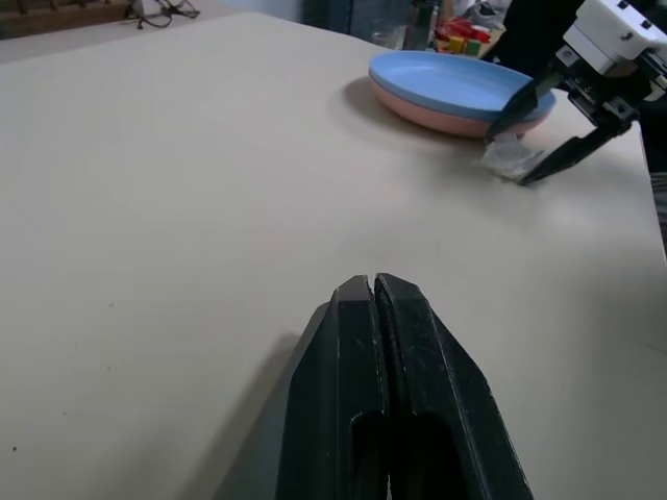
Q: Where along the depth axis is the pink plate near [416, 109], counting from the camera? I need it in inches. Roughly is fine.
A: 14 inches.
Q: Could you check which is nearer to the camera, the surface at [612, 64] or the surface at [461, 357]?
A: The surface at [461, 357].
Q: What is the distance between the camera and the surface at [573, 204]? I need it in inches. Roughly is fine.
A: 12 inches.
Q: Please tell me the depth of the surface at [267, 378] as seen from the camera. I need it in inches. Roughly is fine.
A: 7 inches.
